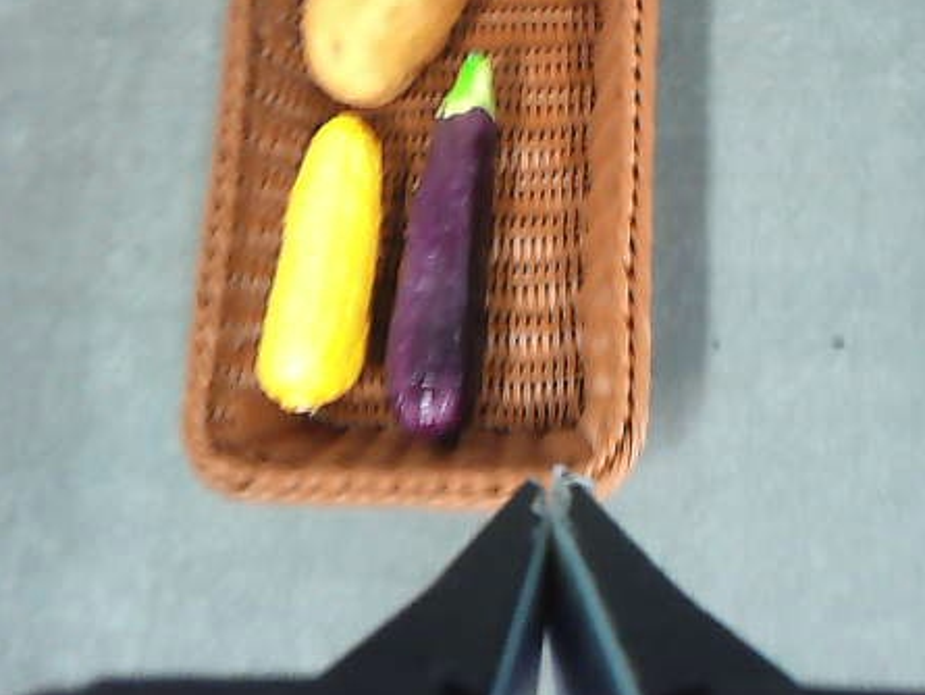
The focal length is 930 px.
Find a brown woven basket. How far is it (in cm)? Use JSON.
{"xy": [597, 136], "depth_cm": 41.8}
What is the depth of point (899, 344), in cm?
40.4
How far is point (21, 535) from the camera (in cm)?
45.7
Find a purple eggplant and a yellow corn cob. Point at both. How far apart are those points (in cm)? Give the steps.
Purple eggplant: at (437, 261), depth: about 39.4 cm
Yellow corn cob: at (321, 261), depth: about 40.0 cm
Gap in the image plane: about 5.0 cm
Depth gap = 40.0 - 39.4 = 0.6 cm
Total distance = sqrt(gap in the image plane^2 + depth gap^2) = sqrt(5.0^2 + 0.6^2) = 5.0 cm
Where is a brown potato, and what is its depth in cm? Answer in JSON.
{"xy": [383, 5], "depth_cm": 40.5}
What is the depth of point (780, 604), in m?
0.392
